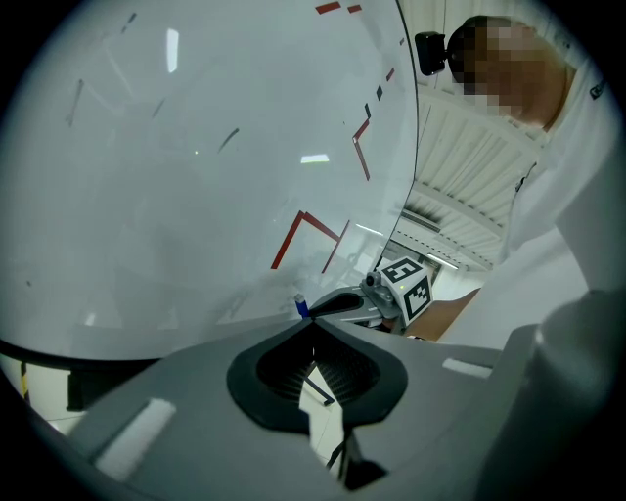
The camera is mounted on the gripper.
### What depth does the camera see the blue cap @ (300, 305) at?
7.7 inches.

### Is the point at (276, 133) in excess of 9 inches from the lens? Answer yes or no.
No.

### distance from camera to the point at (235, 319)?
6.5 inches.

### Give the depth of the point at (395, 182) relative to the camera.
18.0 inches.

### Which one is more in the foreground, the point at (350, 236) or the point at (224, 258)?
The point at (224, 258).

